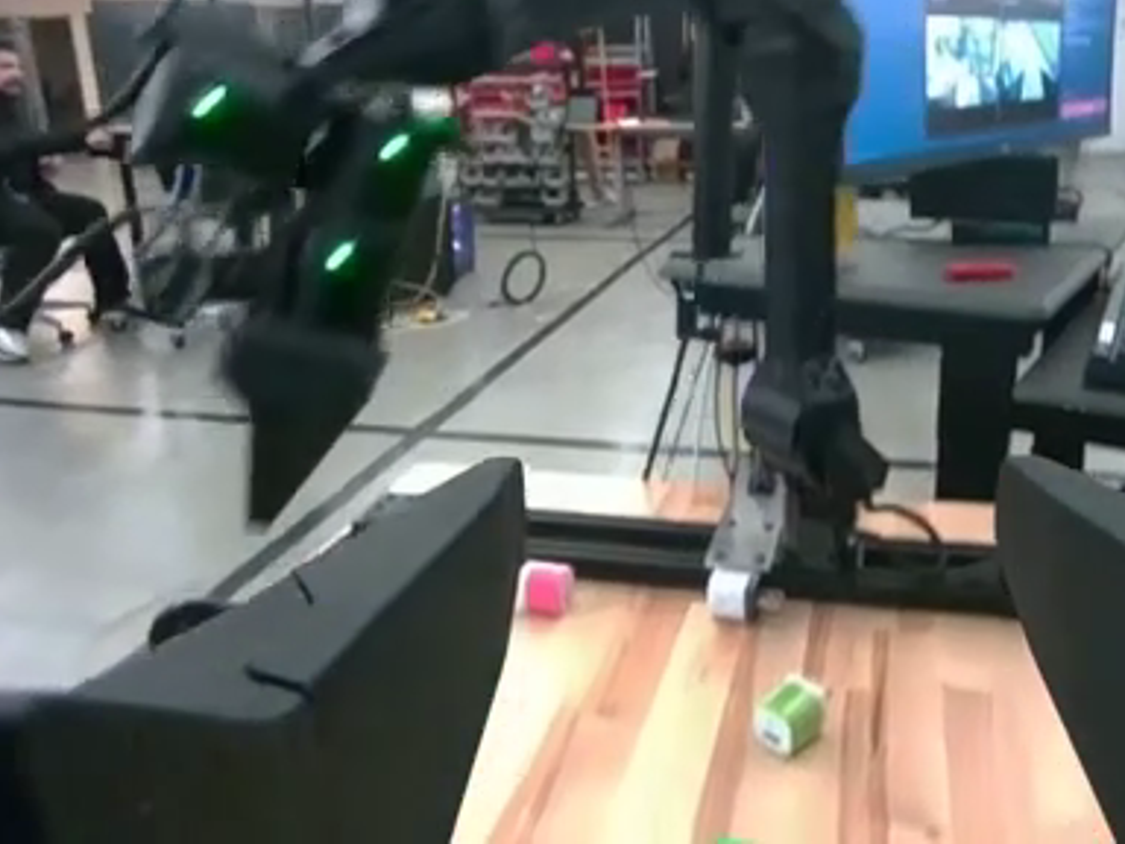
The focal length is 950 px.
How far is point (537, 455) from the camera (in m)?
3.127
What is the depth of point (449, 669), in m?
0.082
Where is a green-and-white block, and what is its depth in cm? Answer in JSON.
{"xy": [792, 713], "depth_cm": 53.9}
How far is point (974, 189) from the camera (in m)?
1.243
